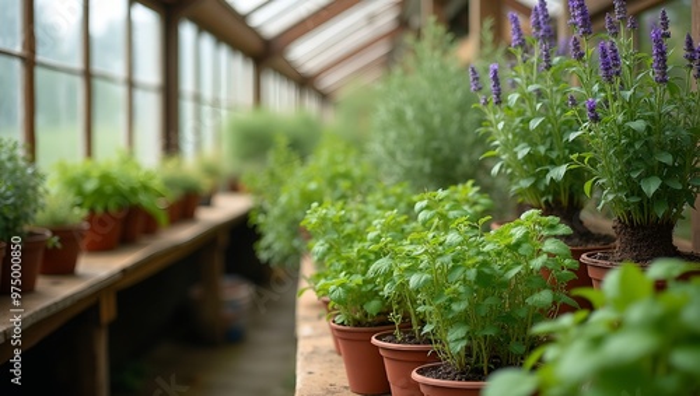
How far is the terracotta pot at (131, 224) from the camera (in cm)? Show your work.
Edges: (136, 205), (130, 242)
Physical size: about 19.1 cm
Size in the image = sqrt((136 - 130)^2 + (242 - 205)^2) = 37 px
Focal length: about 830 px
Distance from the camera = focal length * physical size / size in the image = 830 * 19.1 / 37 = 428.5 cm
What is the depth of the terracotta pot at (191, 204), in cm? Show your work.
Edges: (191, 192), (188, 219)
Physical size: about 17.8 cm
Size in the image = sqrt((191 - 188)^2 + (219 - 192)^2) = 27 px
Distance from the camera = focal length * physical size / size in the image = 830 * 17.8 / 27 = 547.2 cm
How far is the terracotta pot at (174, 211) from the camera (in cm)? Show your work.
Edges: (177, 199), (174, 223)
Physical size: about 15.4 cm
Size in the image = sqrt((177 - 174)^2 + (223 - 199)^2) = 24 px
Distance from the camera = focal length * physical size / size in the image = 830 * 15.4 / 24 = 532.6 cm
